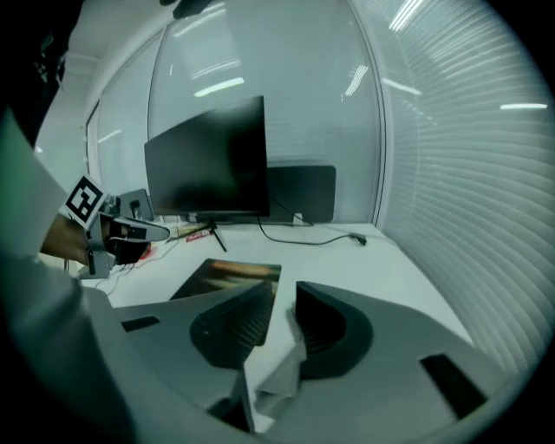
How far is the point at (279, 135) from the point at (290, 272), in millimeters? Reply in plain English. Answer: Measured point to point, the point at (279, 135) and the point at (290, 272) are 504 mm apart.
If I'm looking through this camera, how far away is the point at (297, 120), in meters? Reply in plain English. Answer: The range from the camera to the point at (297, 120) is 0.446 m.
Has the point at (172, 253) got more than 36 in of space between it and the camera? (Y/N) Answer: N
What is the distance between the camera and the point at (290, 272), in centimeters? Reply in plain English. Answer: In this image, the depth of the point at (290, 272) is roughly 31.2 cm.
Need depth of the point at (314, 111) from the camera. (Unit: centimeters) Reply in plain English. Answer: The distance from the camera to the point at (314, 111) is 42.1 cm.
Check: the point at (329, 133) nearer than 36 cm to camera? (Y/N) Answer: N
